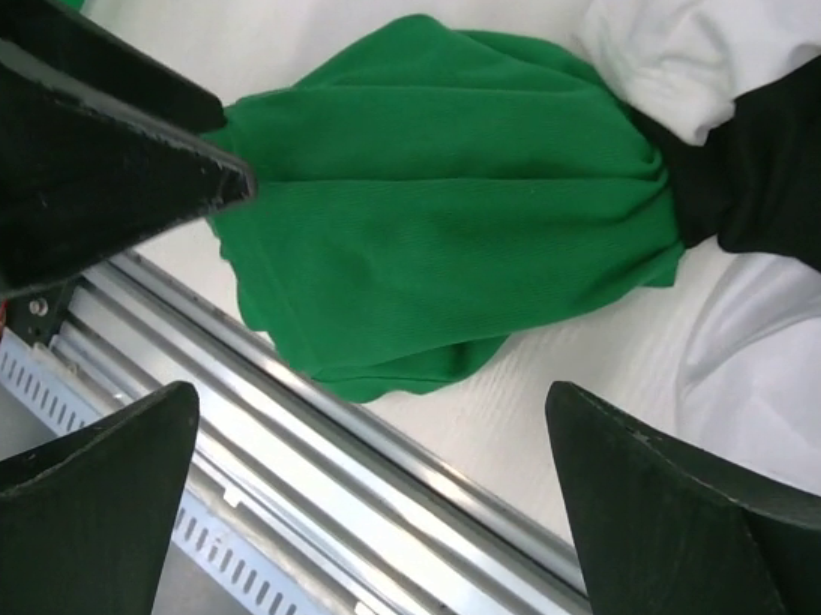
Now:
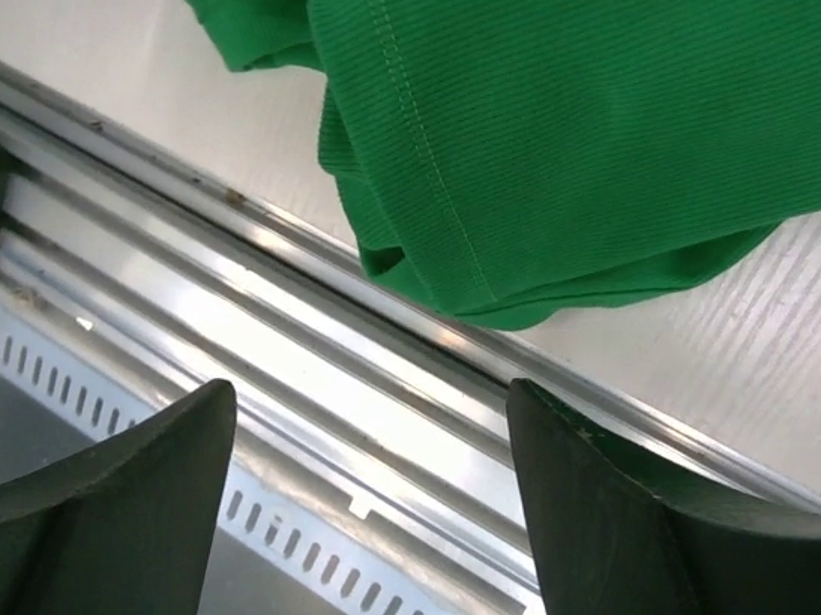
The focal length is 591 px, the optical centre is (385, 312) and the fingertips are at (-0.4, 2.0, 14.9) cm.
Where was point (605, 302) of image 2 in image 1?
[412, 386]
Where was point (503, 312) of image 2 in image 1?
[343, 384]
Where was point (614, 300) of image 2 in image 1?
[416, 385]
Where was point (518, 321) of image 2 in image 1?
[359, 394]
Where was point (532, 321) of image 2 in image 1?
[370, 396]
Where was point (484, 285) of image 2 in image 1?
[311, 353]
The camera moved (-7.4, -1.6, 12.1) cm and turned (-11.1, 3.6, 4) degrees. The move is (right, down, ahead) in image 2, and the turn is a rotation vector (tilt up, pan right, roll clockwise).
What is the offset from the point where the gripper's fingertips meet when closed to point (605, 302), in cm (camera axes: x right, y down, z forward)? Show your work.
Match in image 1: (412, 386)
Lens distortion: small
Without the rotation = (412, 386) rotated by (11.1, -3.6, -4) degrees = (376, 270)
Disparity in x = 376 − 605 = -229 px
Pixels from centre = 376 − 385 = -9 px
Depth = (focal length × move right − pixels from centre × move ahead) / disparity = (591 × (-7.4) − (-9) × 12.1) / (-229) = (-4373.4 − (-108.9)) / (-229) = -4264.5 / (-229) = 18.6 cm
Right of the camera = (x − centre x) × depth / focal length = (605 − 385) × 18.6 / 591 = 6.9 cm
Down from the camera = (y − centre y) × depth / focal length = (302 − 312) × 18.6 / 591 = -0.3 cm
Offset = (right, down, depth) − fingertips = (6.9, -0.3, 18.6) − (-0.4, 2.0, 14.9) = (7.3, -2.3, 3.7) cm
Between the fingers? no
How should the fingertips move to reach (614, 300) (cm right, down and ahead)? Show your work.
Match in image 1: (416, 385)
Lens distortion: small
Without the rotation = (416, 385) rotated by (11.1, -3.6, -4) degrees = (380, 269)
Disparity in x = 380 − 614 = -234 px
Pixels from centre = 380 − 385 = -5 px
Depth = (focal length × move right − pixels from centre × move ahead) / disparity = (591 × (-7.4) − (-5) × 12.1) / (-234) = (-4373.4 − (-60.5)) / (-234) = -4312.9 / (-234) = 18.4 cm
Right of the camera = (x − centre x) × depth / focal length = (614 − 385) × 18.4 / 591 = 7.1 cm
Down from the camera = (y − centre y) × depth / focal length = (300 − 312) × 18.4 / 591 = -0.4 cm
Offset = (right, down, depth) − fingertips = (7.1, -0.4, 18.4) − (-0.4, 2.0, 14.9) = (7.5, -2.4, 3.5) cm
Between the fingers? no
